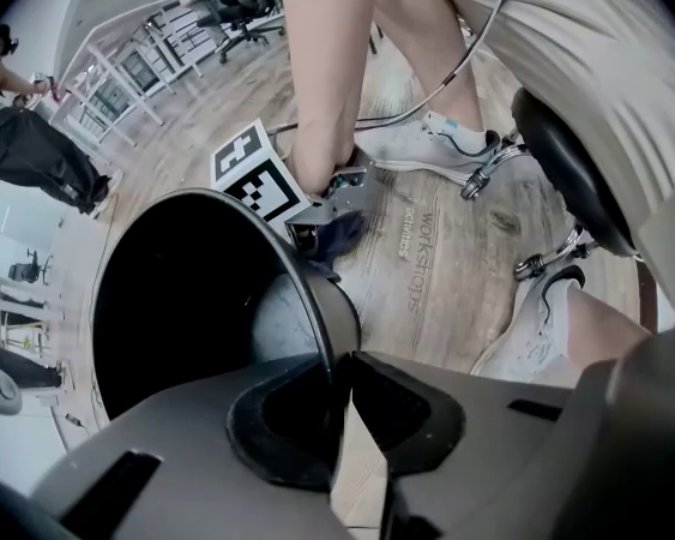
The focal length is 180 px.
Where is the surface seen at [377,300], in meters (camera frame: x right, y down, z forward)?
(0.068, 0.053, 0.304)

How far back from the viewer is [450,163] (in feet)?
0.965

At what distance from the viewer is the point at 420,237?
318mm

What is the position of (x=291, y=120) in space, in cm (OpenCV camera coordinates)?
(-14.3, -45.8, 45.0)

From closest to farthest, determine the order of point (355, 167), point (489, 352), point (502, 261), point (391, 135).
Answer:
point (355, 167) → point (489, 352) → point (502, 261) → point (391, 135)

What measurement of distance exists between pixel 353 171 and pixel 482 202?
12.71 inches

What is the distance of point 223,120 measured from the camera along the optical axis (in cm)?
52.7

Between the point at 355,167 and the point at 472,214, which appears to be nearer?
the point at 355,167

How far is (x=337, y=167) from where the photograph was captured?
0.620 feet

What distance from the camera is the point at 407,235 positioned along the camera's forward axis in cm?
32.2

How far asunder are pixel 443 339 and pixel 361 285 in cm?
16.9

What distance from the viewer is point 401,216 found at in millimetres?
333

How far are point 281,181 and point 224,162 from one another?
58 millimetres

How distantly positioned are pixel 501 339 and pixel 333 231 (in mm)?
343

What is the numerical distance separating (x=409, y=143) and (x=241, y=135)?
0.317 meters

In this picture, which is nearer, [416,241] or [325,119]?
[325,119]

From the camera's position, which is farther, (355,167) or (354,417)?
(354,417)

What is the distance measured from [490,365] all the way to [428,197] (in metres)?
0.329

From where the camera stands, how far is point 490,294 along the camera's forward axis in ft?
0.893

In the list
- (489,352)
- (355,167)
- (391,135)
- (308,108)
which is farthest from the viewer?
(391,135)

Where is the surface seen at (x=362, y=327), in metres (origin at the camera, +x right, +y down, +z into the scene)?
(0.042, 0.097, 0.298)

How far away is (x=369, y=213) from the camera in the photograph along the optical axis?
0.343 metres

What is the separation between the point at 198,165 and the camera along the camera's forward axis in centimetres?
47.2
